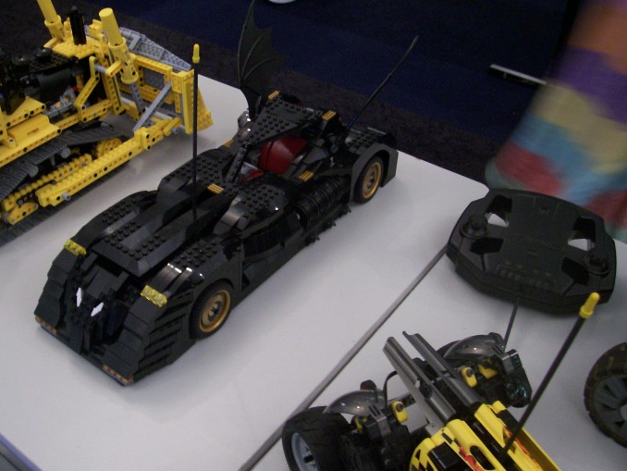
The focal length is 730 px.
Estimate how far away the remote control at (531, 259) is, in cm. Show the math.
Opposite edges: (451, 230), (615, 279)
Physical size across the line of sight ≈ 18.0 cm
Size in the image = √((615 - 451)² + (279 - 230)²) = 171 px
Depth = focal length · physical size / size in the image = 730 · 18.0 / 171 = 76.8 cm
